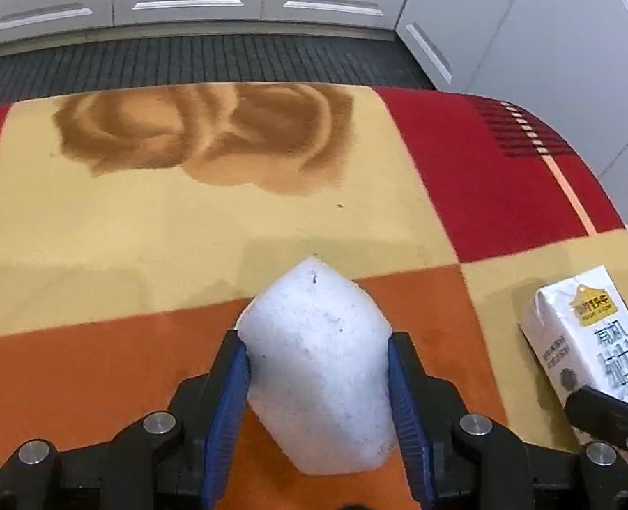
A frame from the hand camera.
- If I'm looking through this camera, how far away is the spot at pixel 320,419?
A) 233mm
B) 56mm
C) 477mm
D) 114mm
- D
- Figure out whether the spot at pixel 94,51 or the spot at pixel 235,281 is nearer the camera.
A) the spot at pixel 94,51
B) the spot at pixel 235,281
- B
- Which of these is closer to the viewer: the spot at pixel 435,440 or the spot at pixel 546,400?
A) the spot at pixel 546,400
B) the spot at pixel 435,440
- B
